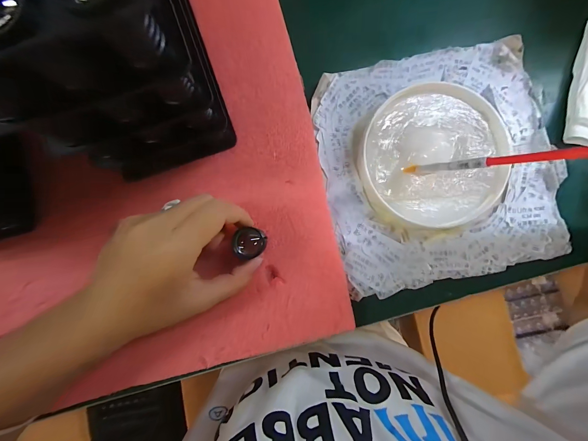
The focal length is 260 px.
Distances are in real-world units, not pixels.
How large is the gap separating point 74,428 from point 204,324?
2.177ft

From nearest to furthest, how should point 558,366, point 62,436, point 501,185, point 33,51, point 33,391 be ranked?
1. point 33,51
2. point 33,391
3. point 501,185
4. point 558,366
5. point 62,436

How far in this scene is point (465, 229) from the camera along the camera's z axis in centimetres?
22.7

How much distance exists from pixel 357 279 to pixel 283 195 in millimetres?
95

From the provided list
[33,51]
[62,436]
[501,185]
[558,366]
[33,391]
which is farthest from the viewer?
[62,436]

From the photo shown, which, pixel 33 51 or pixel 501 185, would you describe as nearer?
pixel 33 51

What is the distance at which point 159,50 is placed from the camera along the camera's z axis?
0.388ft

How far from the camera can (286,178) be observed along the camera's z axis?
22.3cm

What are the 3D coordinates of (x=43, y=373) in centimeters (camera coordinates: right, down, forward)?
(-16.0, 9.8, 16.7)

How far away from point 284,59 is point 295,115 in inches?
1.91

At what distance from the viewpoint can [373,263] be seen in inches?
8.93

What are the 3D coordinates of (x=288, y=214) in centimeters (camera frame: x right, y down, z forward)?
(-0.5, -0.5, 22.2)

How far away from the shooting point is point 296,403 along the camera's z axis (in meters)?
0.267

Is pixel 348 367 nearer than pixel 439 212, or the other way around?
pixel 439 212

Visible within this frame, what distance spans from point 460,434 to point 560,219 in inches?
8.11

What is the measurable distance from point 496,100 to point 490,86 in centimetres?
1.4

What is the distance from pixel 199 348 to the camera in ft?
0.706

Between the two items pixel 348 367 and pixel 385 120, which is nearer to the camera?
pixel 385 120

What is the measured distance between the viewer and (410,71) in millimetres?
237

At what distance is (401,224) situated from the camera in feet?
0.722

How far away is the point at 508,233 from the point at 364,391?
0.686 feet

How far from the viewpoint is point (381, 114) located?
218 mm

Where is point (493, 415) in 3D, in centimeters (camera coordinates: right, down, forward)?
(17.8, 17.4, 23.5)
